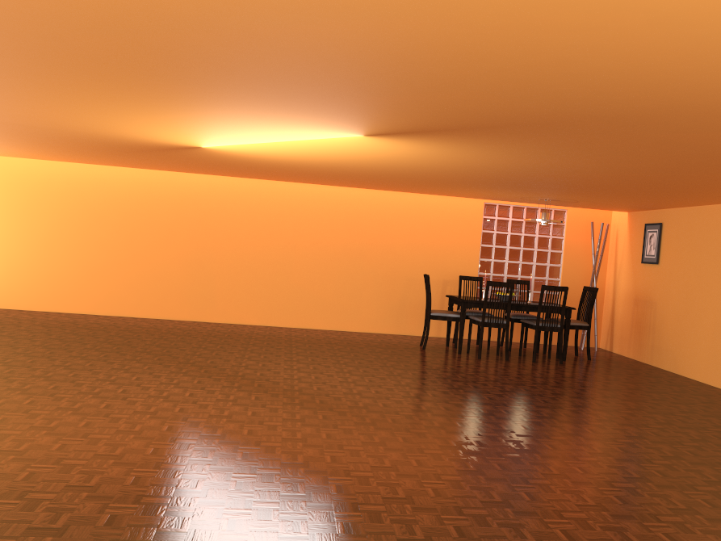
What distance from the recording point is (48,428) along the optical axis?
11.9 feet

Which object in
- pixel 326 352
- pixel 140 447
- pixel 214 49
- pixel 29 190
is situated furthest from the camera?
pixel 29 190

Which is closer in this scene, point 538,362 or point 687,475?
point 687,475

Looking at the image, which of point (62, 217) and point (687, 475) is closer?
point (687, 475)

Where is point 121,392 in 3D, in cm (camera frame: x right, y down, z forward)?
(-150, 77, 452)

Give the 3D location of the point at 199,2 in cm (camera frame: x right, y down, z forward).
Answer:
(-48, -79, 214)

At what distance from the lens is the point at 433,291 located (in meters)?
8.84

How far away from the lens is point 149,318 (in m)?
8.50

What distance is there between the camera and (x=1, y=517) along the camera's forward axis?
248 cm

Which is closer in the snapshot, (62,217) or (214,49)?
(214,49)

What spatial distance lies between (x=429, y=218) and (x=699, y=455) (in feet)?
16.9

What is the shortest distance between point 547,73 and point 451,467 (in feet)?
6.22

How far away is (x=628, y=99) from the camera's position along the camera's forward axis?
291 cm

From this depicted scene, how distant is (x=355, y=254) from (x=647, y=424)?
460 cm

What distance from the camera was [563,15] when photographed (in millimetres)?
1989

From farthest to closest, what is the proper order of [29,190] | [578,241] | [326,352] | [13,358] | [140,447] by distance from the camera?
1. [578,241]
2. [29,190]
3. [326,352]
4. [13,358]
5. [140,447]

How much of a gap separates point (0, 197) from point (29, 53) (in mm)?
6002

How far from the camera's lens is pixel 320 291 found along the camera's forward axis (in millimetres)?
8702

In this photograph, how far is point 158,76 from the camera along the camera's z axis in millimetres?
3198

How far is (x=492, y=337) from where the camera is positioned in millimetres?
8944

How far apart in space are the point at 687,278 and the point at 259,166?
442 cm

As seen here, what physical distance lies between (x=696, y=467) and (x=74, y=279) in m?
6.97

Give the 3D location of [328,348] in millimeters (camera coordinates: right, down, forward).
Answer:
(-323, 781, 7173)
